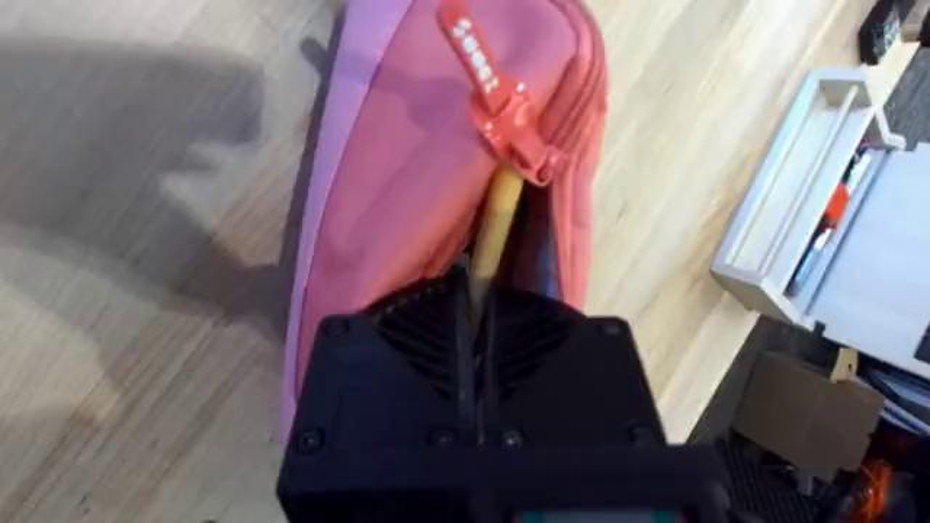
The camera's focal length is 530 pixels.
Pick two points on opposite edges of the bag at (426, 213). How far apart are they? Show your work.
Real size ≈ 10.3 cm
Edge pixels: (307, 200), (590, 231)
Size in pixels = √((590 − 307)² + (231 − 200)²) = 285 px
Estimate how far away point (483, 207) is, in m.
0.180
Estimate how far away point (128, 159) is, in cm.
17.3
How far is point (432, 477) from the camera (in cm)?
11.2
